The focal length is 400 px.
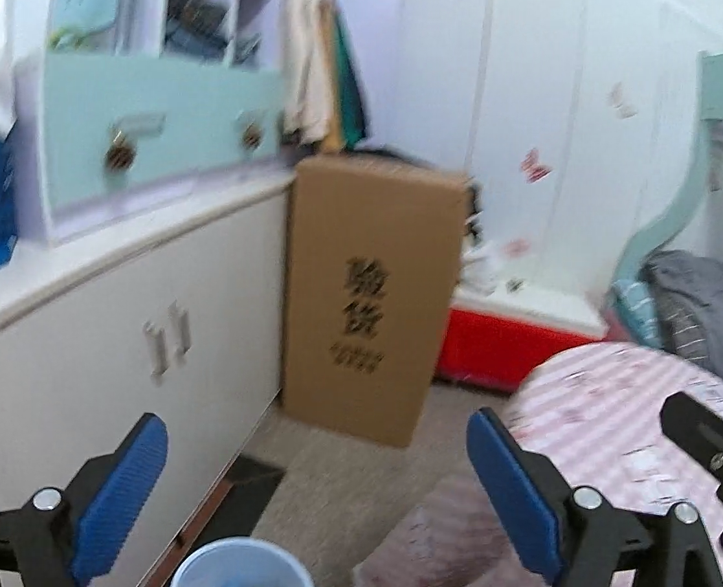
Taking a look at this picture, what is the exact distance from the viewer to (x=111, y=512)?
0.067 m

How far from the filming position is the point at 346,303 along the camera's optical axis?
1.065 m

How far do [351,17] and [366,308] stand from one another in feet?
3.726

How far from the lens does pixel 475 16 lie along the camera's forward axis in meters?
1.255

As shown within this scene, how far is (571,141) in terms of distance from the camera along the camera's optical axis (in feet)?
4.494

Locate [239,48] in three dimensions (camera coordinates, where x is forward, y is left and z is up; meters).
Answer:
(0.842, 0.290, 0.631)

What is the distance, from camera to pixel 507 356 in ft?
4.625

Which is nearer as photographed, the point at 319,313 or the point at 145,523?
the point at 145,523

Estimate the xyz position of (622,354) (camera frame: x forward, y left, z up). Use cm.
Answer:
(51.1, -40.5, -8.8)

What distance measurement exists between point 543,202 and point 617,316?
22.64 inches

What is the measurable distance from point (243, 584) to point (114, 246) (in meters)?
0.712

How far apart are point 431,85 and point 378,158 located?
413mm

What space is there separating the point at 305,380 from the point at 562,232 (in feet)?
3.927

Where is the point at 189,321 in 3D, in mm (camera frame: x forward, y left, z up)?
(681, 314, -50)

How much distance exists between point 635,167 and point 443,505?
5.249 feet

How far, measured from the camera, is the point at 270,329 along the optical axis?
42.87 inches

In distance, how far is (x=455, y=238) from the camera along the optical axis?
93.0cm

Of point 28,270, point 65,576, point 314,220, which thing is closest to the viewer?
point 65,576

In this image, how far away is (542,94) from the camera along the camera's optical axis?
1.325 m

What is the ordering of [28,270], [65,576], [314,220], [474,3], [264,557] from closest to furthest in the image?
[65,576]
[28,270]
[264,557]
[314,220]
[474,3]

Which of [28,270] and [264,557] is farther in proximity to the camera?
[264,557]

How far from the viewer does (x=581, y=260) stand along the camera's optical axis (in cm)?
154.2

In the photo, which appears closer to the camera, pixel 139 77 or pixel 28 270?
pixel 28 270
